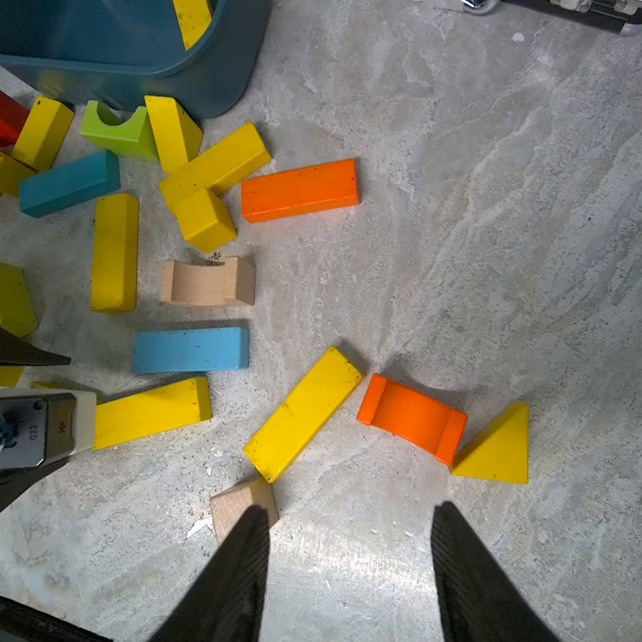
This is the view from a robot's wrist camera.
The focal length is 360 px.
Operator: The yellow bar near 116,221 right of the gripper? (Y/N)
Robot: N.
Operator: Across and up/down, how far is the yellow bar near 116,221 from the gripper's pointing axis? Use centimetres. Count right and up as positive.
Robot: -18.4, 2.2
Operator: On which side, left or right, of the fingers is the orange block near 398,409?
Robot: right
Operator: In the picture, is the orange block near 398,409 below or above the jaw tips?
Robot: Above.
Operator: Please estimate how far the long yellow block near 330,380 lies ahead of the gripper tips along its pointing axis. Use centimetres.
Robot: 13.8
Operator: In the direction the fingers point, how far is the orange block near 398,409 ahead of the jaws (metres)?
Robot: 0.121
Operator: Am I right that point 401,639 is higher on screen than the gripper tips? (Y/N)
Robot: N.
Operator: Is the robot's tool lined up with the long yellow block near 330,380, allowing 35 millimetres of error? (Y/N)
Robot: N.
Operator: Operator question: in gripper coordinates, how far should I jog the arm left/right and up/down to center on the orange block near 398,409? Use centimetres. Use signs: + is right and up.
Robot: 3.8, -6.4
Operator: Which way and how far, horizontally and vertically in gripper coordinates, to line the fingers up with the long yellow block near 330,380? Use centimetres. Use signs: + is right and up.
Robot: -0.6, -5.6
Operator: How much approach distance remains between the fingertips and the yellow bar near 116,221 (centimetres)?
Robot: 23.4
